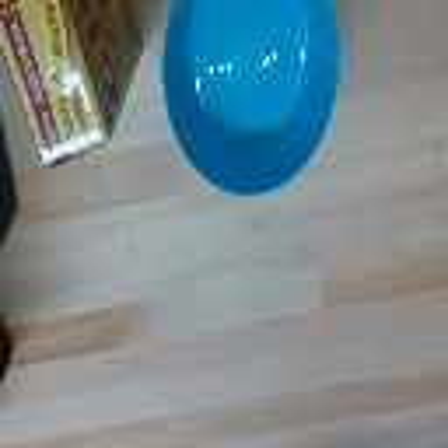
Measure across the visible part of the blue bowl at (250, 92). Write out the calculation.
Physical span ≈ 13.0 cm
Opposite edges: (166, 98), (334, 98)
Apparent span = 334 - 166 = 168 px
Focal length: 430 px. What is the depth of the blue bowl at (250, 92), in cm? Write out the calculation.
Distance = focal length · physical span / apparent span = 430 · 13.0 / 168 = 33.3 cm
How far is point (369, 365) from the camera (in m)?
0.44
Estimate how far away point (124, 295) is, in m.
0.42
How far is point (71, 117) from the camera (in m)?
0.22
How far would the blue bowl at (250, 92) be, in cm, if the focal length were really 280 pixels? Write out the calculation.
Distance = focal length · physical span / apparent span = 280 · 13.0 / 168 = 21.7 cm
